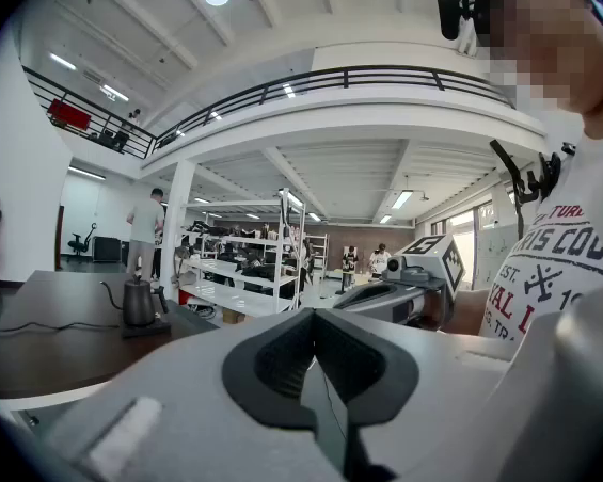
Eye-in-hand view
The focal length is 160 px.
the point at [278, 206] z distance from camera (m)	1.65
which nearer the point at [315, 187] or the point at [378, 171]	point at [378, 171]
the point at [234, 130] or the point at [389, 237] nearer camera	point at [234, 130]
the point at [211, 275] z-depth (m)	2.90
